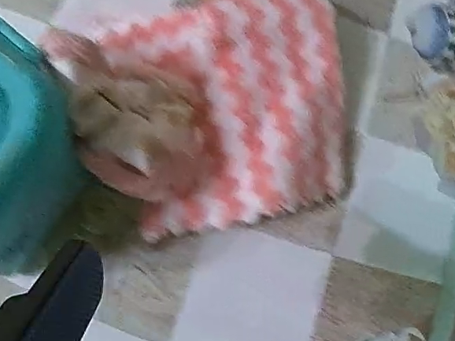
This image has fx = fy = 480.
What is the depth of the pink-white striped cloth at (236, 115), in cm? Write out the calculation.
Actual span ≈ 10.2 cm
Endpoints: (209, 1), (261, 218)
Apparent span = √((261 − 209)² + (218 − 1)²) = 223 px
Depth = focal length × actual span / apparent span = 480 × 10.2 / 223 = 22.0 cm
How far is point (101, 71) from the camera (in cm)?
17.5
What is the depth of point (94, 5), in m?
0.26
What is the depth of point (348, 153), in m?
0.25
